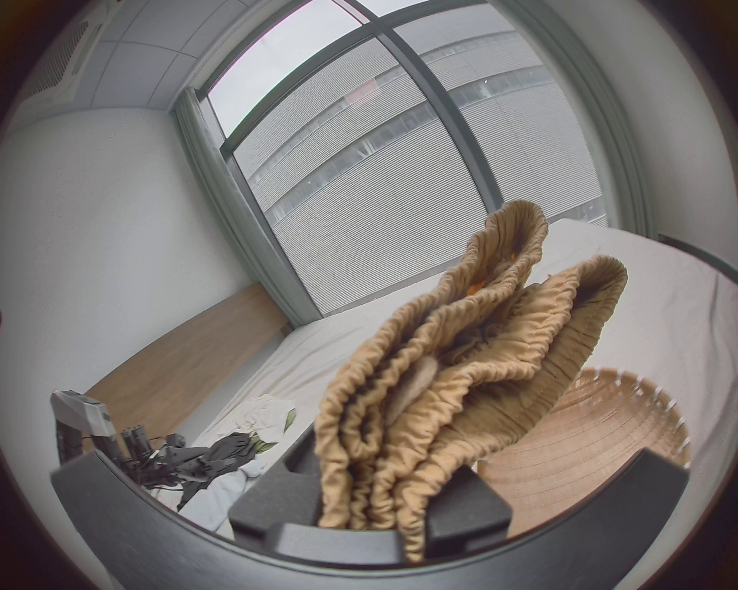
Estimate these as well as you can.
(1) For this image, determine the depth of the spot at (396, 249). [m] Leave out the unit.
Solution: 1.205
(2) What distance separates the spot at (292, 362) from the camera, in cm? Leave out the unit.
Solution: 93.8
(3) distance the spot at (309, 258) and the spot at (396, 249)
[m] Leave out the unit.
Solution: 0.620
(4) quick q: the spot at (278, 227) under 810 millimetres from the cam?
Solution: No
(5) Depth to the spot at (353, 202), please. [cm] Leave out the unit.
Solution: 116.3
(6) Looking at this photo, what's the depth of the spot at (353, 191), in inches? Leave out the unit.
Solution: 44.8
